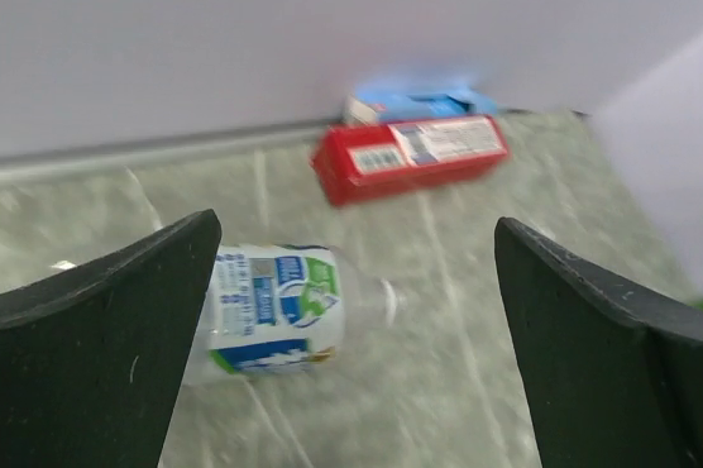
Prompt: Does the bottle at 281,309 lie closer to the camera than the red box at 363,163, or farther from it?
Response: closer

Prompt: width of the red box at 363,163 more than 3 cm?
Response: yes

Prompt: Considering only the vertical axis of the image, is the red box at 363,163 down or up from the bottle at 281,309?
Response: up

